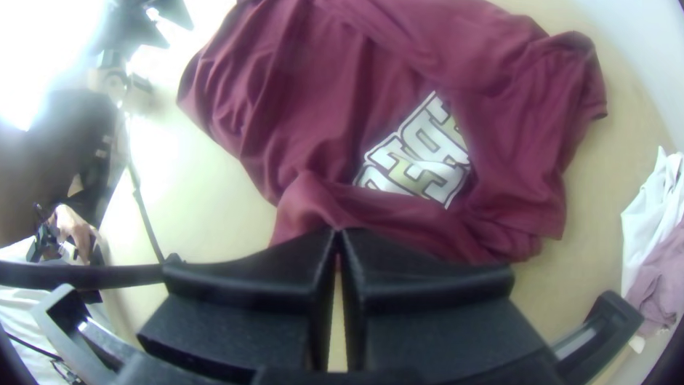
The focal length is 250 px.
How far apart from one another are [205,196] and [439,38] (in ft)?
1.109

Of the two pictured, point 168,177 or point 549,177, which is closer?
point 549,177

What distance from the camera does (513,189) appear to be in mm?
162

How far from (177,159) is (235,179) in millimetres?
125

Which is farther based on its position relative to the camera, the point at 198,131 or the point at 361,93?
the point at 198,131

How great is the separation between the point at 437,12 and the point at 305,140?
0.220 metres

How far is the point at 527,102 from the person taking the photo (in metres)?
0.181

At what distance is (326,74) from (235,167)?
153 mm

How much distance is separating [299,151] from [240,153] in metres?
0.069

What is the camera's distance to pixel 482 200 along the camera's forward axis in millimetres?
179

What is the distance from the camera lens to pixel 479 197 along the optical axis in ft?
0.589

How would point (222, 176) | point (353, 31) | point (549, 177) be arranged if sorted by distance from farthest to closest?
point (222, 176) > point (353, 31) > point (549, 177)

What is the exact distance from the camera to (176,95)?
30.5cm

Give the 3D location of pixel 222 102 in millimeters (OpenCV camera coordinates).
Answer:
(-158, -114, 287)

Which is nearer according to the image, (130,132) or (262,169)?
(262,169)

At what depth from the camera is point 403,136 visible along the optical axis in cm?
22.8

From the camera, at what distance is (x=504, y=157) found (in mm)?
176

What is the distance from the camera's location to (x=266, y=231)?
0.260 meters

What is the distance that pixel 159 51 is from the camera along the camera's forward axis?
1.252 ft

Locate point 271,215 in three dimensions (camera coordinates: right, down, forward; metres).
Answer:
(-0.075, 0.025, 0.260)

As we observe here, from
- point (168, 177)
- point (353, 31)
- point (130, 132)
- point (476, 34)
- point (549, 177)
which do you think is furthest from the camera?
point (130, 132)

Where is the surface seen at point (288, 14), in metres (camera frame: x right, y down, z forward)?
(-0.074, -0.243, 0.274)

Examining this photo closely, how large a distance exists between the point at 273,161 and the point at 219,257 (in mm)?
141
